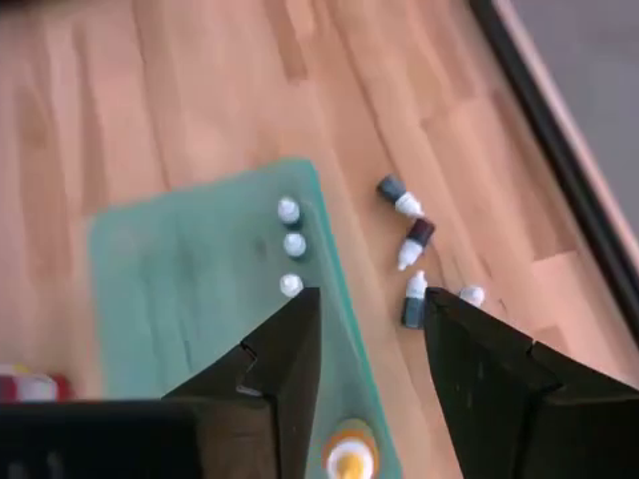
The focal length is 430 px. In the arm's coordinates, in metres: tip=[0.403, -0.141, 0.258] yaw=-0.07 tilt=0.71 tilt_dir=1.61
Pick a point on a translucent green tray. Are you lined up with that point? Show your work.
Translucent green tray: pixel (189, 260)
Where the gripper would land if lowered vertically: (382, 365)
Gap right in the picture ≈ -0.173 m
Gap up in the picture ≈ 0.092 m
Picture right, in the arm's axes = (cos(yaw), sin(yaw)) = (cos(-0.07), sin(-0.07)) = (0.998, -0.070)
Picture up, in the arm's axes = (-sin(yaw), cos(yaw)) = (0.070, 0.998)
Move = gap right × picture right + gap up × picture up = -0.173 × (0.998, -0.070) + 0.092 × (0.070, 0.998) = (-0.166, 0.104) m
Target = tip + move = (0.403, -0.141) + (-0.166, 0.104) = (0.237, -0.037) m
Distance to move = √((-0.166)² + 0.104²) = 0.196 m
Lined up (within 0.02 m)? 0.196 ≥ 0.02, so no
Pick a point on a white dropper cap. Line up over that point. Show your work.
White dropper cap: pixel (290, 281)
Where the gripper would land if lowered vertically: (382, 365)
Gap right in the picture ≈ -0.070 m
Gap up in the picture ≈ 0.061 m
Picture right, in the arm's axes = (cos(yaw), sin(yaw)) = (cos(-0.07), sin(-0.07)) = (0.998, -0.070)
Picture up, in the arm's axes = (-sin(yaw), cos(yaw)) = (0.070, 0.998)
Move = gap right × picture right + gap up × picture up = -0.070 × (0.998, -0.070) + 0.061 × (0.070, 0.998) = (-0.066, 0.066) m
Target = tip + move = (0.403, -0.141) + (-0.066, 0.066) = (0.337, -0.075) m
Distance to move = √((-0.066)² + 0.066²) = 0.093 m
Lined up before the move (within 0.02 m)? 0.093 ≥ 0.02, so no
